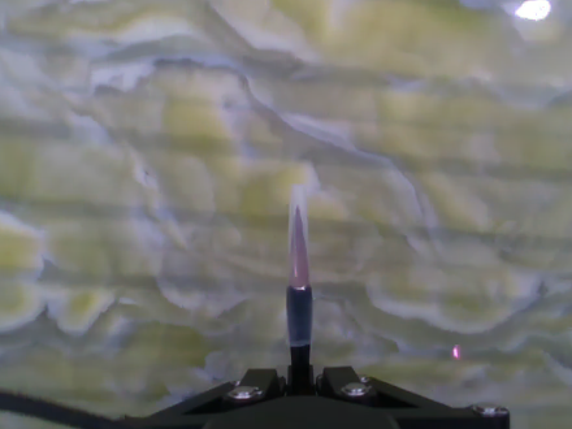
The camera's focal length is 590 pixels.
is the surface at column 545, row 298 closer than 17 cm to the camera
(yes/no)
no
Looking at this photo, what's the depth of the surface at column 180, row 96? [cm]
27.6 cm
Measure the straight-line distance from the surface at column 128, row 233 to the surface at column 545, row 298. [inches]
9.2 in
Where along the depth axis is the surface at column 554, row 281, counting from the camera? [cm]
32.6 cm
